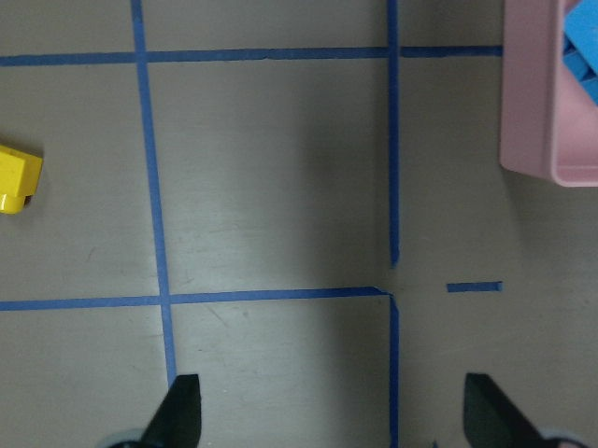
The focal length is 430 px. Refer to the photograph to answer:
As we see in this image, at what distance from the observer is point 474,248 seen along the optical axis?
0.455 metres

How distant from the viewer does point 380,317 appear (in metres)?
0.463

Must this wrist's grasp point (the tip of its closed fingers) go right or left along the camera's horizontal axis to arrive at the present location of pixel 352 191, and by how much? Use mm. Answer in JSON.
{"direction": "right", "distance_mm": 40}

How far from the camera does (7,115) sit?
16.19 inches

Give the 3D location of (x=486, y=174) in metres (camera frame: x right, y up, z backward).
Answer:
(0.189, 0.053, -0.442)

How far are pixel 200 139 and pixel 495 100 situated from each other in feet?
0.965

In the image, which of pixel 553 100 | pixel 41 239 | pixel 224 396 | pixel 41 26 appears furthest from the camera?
pixel 224 396

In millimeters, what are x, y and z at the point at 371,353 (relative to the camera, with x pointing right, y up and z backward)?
(76, -138, -469)

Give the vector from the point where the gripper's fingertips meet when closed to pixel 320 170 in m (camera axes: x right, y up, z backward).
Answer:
(0.007, 0.113, -0.274)

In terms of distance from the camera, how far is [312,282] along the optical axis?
453 mm

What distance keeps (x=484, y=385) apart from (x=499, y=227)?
354 millimetres

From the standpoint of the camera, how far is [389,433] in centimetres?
48.7

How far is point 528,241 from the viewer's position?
45.6 cm

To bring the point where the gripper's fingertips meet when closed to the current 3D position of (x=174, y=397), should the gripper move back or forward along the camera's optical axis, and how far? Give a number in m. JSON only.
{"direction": "back", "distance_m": 0.032}

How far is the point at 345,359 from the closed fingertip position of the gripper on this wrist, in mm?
323

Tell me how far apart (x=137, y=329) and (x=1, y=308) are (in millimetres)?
139

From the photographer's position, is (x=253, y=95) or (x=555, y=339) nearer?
(x=253, y=95)

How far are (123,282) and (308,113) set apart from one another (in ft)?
0.833

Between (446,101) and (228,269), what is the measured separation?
27.6 cm

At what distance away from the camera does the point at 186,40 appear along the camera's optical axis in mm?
407

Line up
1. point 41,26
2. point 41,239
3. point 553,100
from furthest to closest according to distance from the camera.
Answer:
point 41,239, point 41,26, point 553,100

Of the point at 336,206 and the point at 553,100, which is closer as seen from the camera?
the point at 553,100

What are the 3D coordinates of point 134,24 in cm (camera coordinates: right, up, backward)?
(-15.6, 18.8, -40.3)

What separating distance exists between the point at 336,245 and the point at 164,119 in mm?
211

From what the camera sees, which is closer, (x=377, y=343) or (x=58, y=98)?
(x=58, y=98)

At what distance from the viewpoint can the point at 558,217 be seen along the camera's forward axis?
45.3cm

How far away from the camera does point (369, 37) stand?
0.414m
